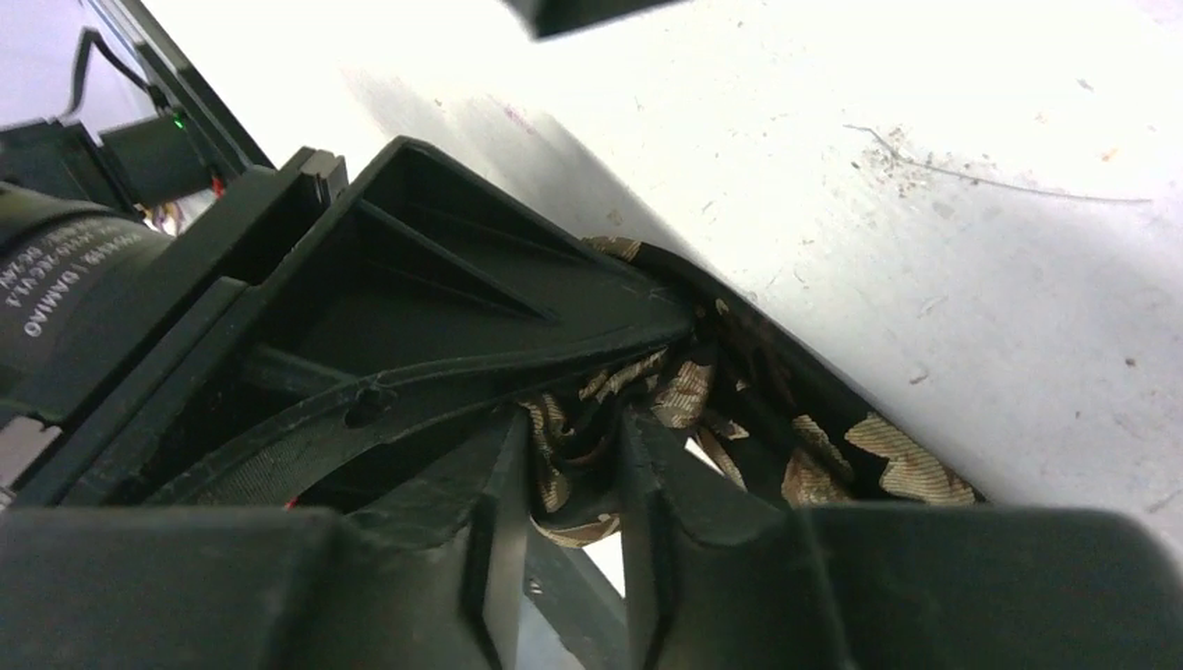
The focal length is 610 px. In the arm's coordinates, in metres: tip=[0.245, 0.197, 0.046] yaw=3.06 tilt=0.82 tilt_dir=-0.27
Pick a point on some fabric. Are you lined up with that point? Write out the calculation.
Fabric: pixel (733, 387)
Going straight down, the gripper lands at: (669, 339)
Error right in the picture: about 0.026 m
Error up in the picture: about 0.005 m (as if seen from straight overhead; perspective puts the point's pixel below the landing spot)
Picture right, in the arm's axes = (cos(yaw), sin(yaw)) = (cos(3.06), sin(3.06)) = (-0.997, 0.082)
Picture up, in the arm's axes = (-sin(yaw), cos(yaw)) = (-0.082, -0.997)
Move = error right * picture right + error up * picture up = 0.026 * (-0.997, 0.082) + 0.005 * (-0.082, -0.997) = (-0.026, -0.003) m
New position = tip + move = (0.245, 0.197) + (-0.026, -0.003) = (0.219, 0.194) m
Distance to move = sqrt((-0.026)^2 + (-0.003)^2) = 0.026 m
Lined up (within 0.02 m)? 0.026 >= 0.02, so no
